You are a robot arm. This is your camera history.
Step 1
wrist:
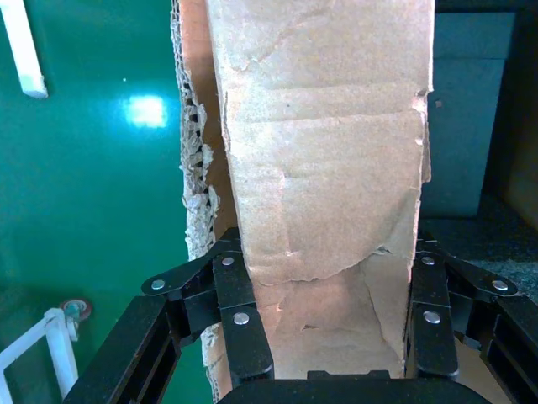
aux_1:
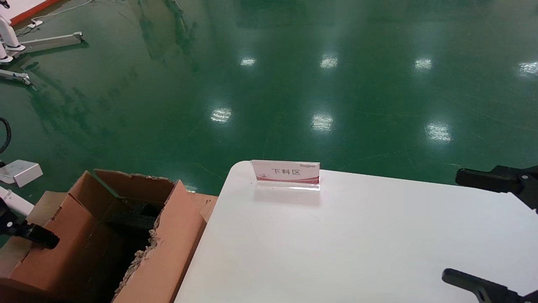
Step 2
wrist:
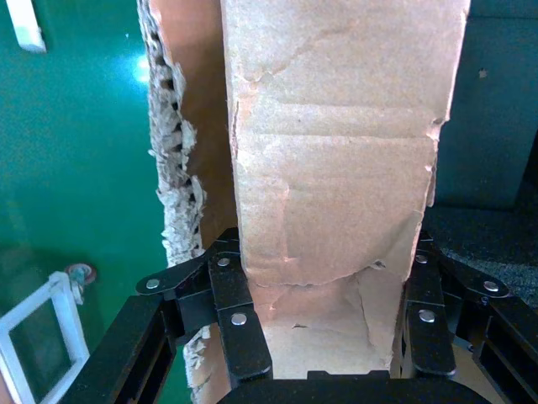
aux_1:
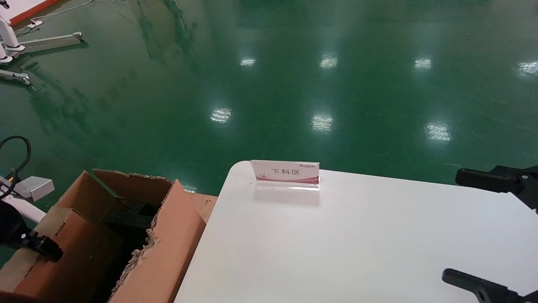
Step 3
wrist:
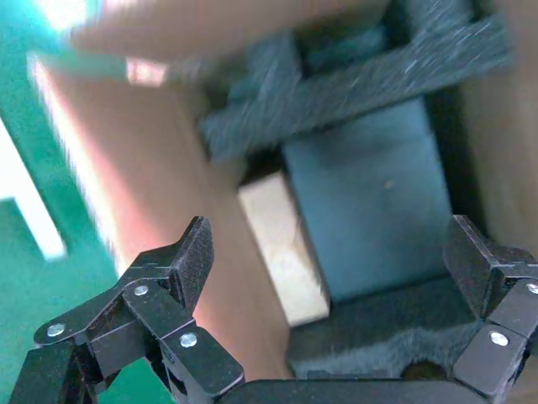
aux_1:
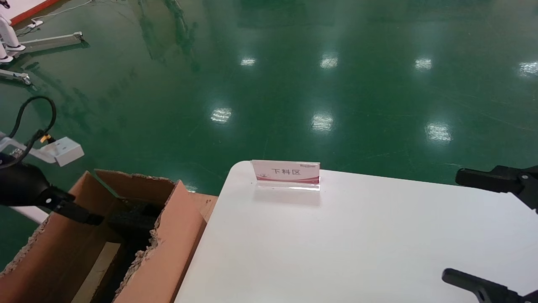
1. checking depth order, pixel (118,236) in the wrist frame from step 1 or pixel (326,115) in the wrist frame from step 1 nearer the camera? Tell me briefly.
Looks like pixel (326,115) in the wrist frame from step 1.
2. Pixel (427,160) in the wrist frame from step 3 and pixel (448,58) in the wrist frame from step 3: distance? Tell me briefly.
About 141 mm apart.
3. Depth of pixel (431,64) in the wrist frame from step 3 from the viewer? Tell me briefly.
Roughly 248 mm from the viewpoint.
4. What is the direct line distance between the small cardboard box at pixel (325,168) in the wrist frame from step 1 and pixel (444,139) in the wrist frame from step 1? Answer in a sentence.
They're about 323 mm apart.
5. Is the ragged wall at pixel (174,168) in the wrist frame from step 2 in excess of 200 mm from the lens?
no
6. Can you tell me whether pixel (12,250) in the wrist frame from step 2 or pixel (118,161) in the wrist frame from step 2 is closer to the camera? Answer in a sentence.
Pixel (118,161) in the wrist frame from step 2 is nearer the lens.
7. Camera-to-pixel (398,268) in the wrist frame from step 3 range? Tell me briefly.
Roughly 411 mm from the viewpoint.
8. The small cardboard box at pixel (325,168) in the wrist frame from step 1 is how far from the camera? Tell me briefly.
About 107 mm.
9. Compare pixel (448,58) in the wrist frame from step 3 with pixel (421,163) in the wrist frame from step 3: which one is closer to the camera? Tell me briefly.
pixel (448,58) in the wrist frame from step 3
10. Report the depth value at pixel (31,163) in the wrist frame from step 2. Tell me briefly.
1266 mm, roughly.
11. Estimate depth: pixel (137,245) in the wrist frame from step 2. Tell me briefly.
Around 1336 mm.
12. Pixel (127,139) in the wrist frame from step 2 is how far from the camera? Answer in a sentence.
I'd say 1117 mm.
